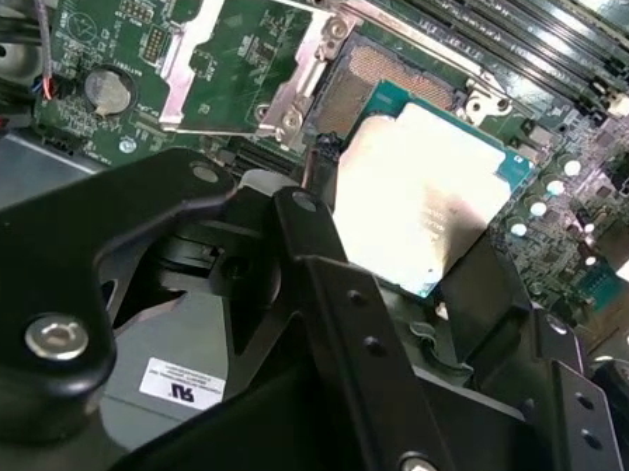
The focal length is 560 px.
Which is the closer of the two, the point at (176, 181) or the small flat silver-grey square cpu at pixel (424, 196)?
the point at (176, 181)
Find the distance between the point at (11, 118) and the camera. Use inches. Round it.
10 in
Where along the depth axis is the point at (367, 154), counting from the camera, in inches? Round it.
5 in
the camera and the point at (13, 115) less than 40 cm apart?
yep
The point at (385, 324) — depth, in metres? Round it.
0.08 m
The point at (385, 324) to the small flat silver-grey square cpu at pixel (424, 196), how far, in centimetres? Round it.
7 cm
